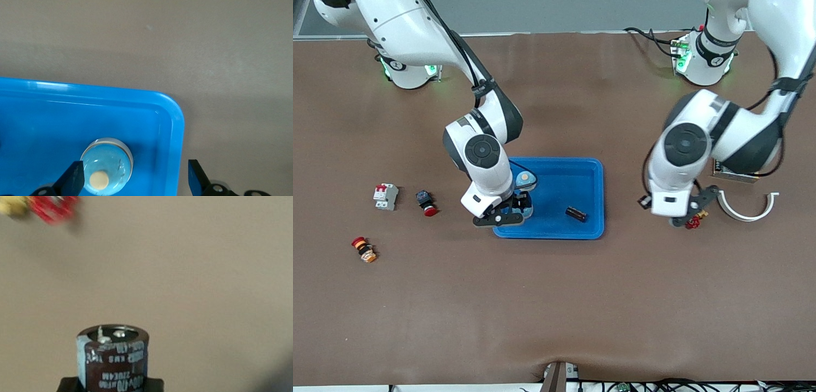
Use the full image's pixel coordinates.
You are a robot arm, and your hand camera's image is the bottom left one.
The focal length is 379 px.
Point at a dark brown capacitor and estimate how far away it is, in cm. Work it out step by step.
Pixel: (112, 389)
Edge pixels: (85, 389), (144, 389)
Size in the image = 144 - 85 = 59 px
Real size ≈ 2.3 cm
Depth = focal length · real size / size in the image = 379 · 2.3 / 59 = 14.8 cm
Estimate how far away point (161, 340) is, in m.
0.35
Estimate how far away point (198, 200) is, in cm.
32.6
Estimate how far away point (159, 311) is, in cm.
34.8
